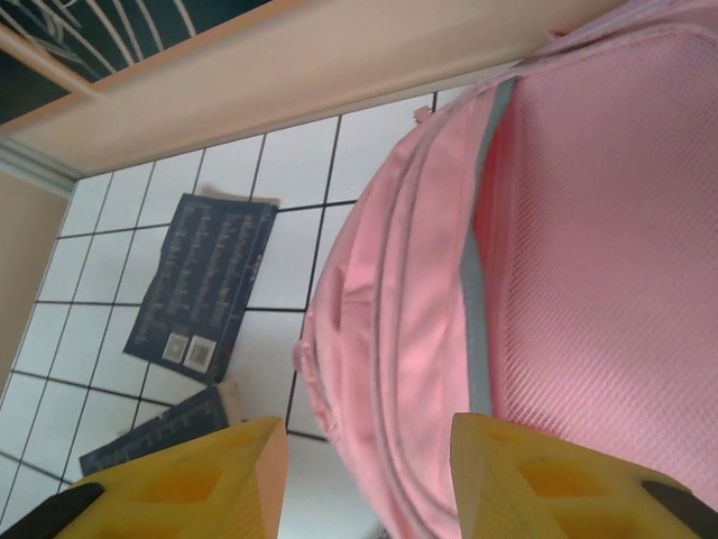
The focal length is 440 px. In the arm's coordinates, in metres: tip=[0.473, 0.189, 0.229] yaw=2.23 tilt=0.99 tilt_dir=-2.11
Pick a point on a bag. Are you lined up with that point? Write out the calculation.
Bag: at (519, 274)
Where the gripper would land if it went straight down: (544, 458)
Error right in the image ≈ 0.023 m (measured in the arm's xy plane; from this camera angle, the point appears left of the landing spot)
Error up in the image ≈ 0.068 m
Image right, in the arm's axes = (cos(yaw), sin(yaw)) = (cos(2.23), sin(2.23)) = (-0.612, 0.790)
Image up, in the arm's axes = (-sin(yaw), cos(yaw)) = (-0.790, -0.612)
Move = error right · image right + error up · image up = 0.023 · (-0.612, 0.790) + 0.068 · (-0.790, -0.612) = (-0.068, -0.023) m
New position = tip + move = (0.473, 0.189) + (-0.068, -0.023) = (0.405, 0.166) m
Distance to move = √((-0.068)² + (-0.023)²) = 0.072 m
Lined up (within 0.02 m)? 0.072 ≥ 0.02, so no
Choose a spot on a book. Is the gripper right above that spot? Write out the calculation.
Book: at (187, 322)
Where the gripper would land if it went straight down: (544, 458)
Error right in the image ≈ -0.312 m
Error up in the image ≈ 0.135 m
Image right, in the arm's axes = (cos(yaw), sin(yaw)) = (cos(2.23), sin(2.23)) = (-0.612, 0.790)
Image up, in the arm's axes = (-sin(yaw), cos(yaw)) = (-0.790, -0.612)
Move = error right · image right + error up · image up = -0.312 · (-0.612, 0.790) + 0.135 · (-0.790, -0.612) = (0.084, -0.329) m
New position = tip + move = (0.473, 0.189) + (0.084, -0.329) = (0.557, -0.140) m
Distance to move = √(0.084² + (-0.329)²) = 0.340 m
Lined up (within 0.02 m)? 0.340 ≥ 0.02, so no
